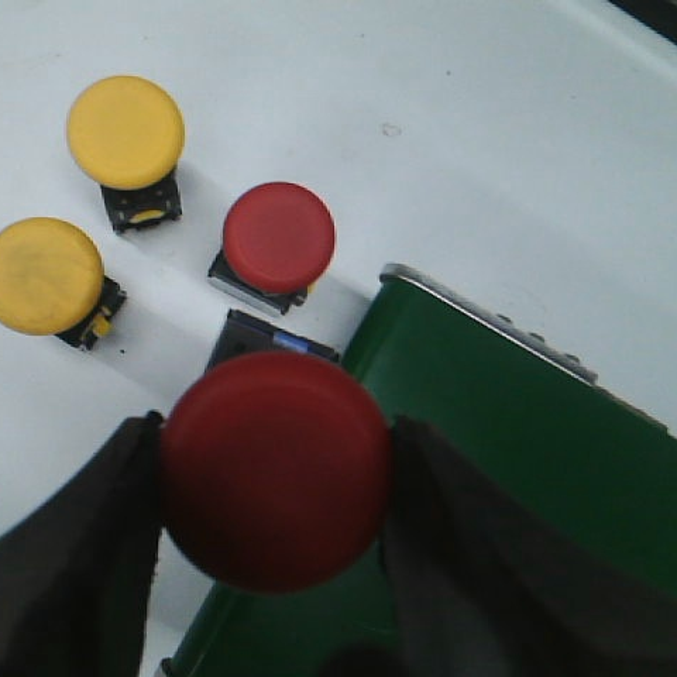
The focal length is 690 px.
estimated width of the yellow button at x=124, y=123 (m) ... 0.04
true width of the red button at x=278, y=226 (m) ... 0.04
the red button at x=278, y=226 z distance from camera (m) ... 0.23
